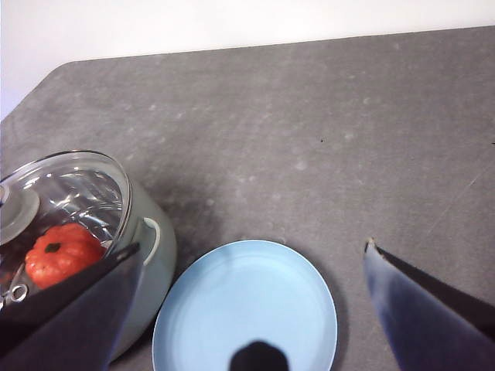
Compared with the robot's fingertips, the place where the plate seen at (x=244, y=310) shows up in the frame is lower.
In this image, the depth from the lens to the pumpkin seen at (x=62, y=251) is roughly 39.1 centimeters.
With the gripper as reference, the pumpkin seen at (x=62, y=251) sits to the left.
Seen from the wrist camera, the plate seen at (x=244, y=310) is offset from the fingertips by 1.0 centimeters left.
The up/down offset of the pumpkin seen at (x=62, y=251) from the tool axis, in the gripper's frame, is 13.9 centimeters down.
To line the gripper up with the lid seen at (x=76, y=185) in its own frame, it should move 22.7 centimeters left and 9.3 centimeters down.
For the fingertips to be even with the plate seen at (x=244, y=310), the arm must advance 20.5 centimeters.
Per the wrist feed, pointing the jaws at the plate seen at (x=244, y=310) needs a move down.
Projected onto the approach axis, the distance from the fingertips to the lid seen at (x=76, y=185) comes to 30.6 centimeters.
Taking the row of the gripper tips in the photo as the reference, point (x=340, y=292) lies below it.
